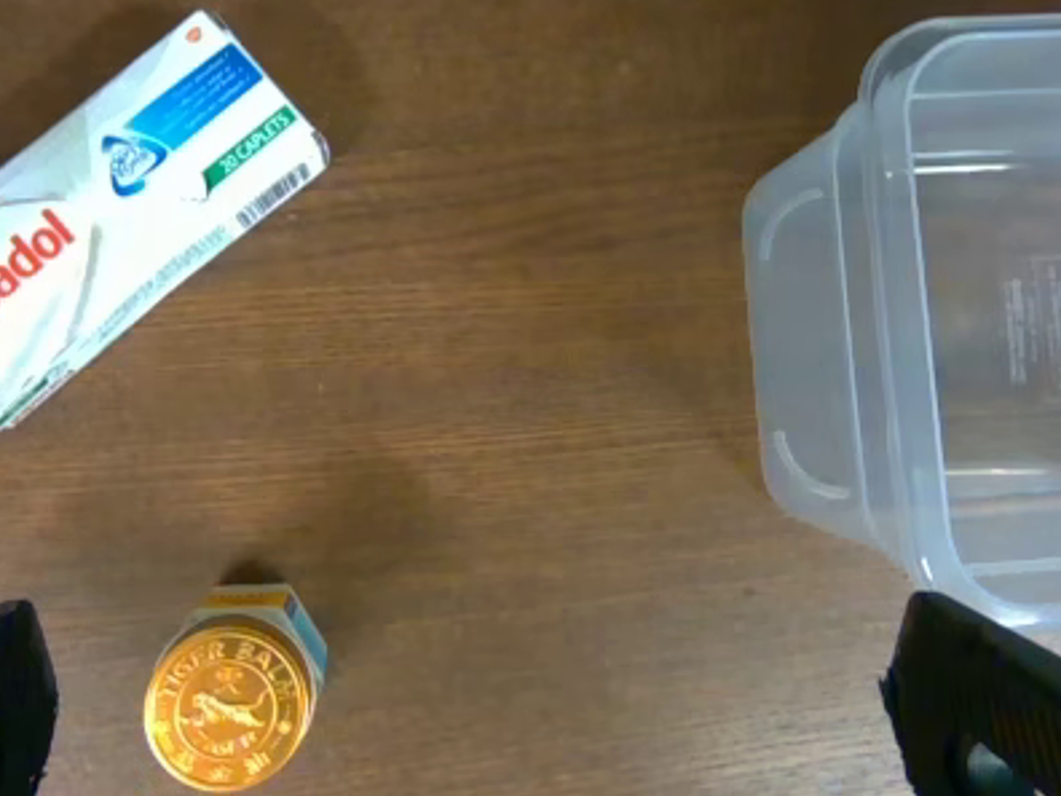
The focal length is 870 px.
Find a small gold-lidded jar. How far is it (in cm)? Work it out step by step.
Location: (242, 668)
Edge pixels: (174, 638), (303, 737)
Span in pixels = sqrt((303 - 174)^2 + (737 - 638)^2) = 163 px
Physical span ≈ 3.9 cm
Depth = focal length * physical span / span in pixels = 870 * 3.9 / 163 = 20.8 cm
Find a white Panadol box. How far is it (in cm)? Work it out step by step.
Location: (14, 285)
Edge pixels: (30, 147), (156, 300)
Span in pixels = sqrt((156 - 30)^2 + (300 - 147)^2) = 198 px
Physical span ≈ 5.1 cm
Depth = focal length * physical span / span in pixels = 870 * 5.1 / 198 = 22.4 cm
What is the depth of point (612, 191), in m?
0.279
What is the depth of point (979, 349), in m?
0.290
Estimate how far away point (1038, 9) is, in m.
0.303
